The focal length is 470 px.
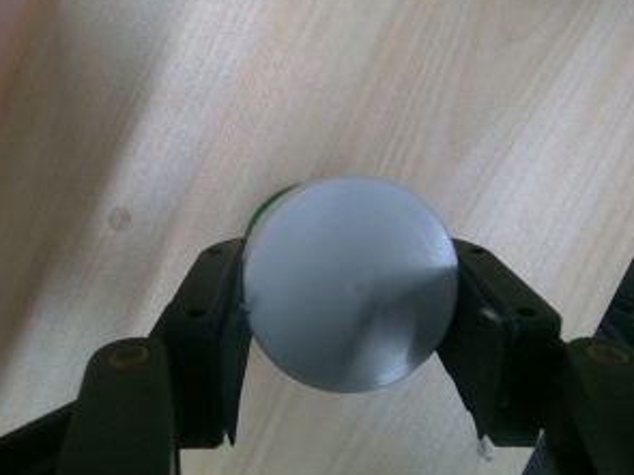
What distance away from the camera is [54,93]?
0.396ft

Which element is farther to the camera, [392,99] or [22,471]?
[392,99]

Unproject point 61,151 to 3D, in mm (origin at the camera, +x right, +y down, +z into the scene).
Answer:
(-69, -23, 123)

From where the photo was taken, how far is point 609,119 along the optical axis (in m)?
0.15

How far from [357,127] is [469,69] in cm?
3.9

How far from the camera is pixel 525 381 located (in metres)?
0.07

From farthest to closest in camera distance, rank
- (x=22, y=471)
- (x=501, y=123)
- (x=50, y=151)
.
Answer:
(x=501, y=123) → (x=50, y=151) → (x=22, y=471)

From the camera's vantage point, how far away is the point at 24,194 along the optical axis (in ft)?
0.40

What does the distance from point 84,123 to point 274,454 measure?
0.366 ft

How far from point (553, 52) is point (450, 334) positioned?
0.344ft

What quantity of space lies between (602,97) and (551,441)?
0.404ft

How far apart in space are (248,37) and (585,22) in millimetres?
105

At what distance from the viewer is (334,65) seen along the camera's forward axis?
0.14 m

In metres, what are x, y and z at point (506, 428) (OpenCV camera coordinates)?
(0.031, 0.031, 0.077)

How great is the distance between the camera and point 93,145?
124 mm

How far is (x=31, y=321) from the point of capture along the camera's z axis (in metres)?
0.12

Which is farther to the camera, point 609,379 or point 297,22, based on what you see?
point 297,22

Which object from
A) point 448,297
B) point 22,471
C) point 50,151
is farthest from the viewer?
point 50,151

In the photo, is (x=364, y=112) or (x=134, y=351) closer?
(x=134, y=351)

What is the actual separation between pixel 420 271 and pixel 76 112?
99mm

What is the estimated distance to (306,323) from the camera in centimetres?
8.4

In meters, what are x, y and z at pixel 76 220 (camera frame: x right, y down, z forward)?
(-0.066, -0.005, 0.125)

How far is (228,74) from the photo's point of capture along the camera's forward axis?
0.13 metres
